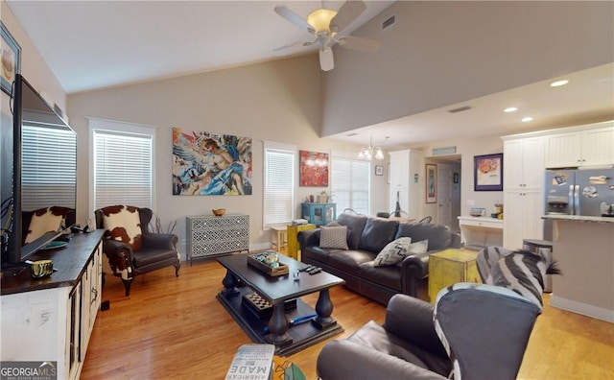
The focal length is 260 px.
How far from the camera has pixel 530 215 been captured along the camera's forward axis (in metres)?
4.29

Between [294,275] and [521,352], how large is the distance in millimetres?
1785

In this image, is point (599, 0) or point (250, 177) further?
point (250, 177)

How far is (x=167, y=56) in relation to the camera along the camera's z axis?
3.30m

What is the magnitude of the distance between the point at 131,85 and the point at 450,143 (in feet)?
21.5

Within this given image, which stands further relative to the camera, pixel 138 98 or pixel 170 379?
pixel 138 98

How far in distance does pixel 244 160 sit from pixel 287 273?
10.0ft

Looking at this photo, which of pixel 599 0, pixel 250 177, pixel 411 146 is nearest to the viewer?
pixel 599 0

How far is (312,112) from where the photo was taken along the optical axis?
603cm

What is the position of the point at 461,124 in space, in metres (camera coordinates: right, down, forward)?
(2.80, -1.19, 4.62)

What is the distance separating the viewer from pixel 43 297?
126 cm

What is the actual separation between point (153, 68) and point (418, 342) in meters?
4.36

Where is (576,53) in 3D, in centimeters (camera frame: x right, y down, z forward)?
(275, -140, 261)

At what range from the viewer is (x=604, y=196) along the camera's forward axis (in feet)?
10.5

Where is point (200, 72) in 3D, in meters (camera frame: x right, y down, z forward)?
(-1.87, -2.07, 4.50)

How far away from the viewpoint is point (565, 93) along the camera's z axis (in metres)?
3.20

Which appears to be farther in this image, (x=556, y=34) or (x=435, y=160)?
(x=435, y=160)

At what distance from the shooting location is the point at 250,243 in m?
5.20

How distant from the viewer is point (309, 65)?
5.95 metres

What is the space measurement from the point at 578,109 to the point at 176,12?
17.9 ft

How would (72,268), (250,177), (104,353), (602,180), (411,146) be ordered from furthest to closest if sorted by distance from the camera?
(411,146), (250,177), (602,180), (104,353), (72,268)

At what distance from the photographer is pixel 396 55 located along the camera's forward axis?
432 centimetres

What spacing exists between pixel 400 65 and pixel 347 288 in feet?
11.9
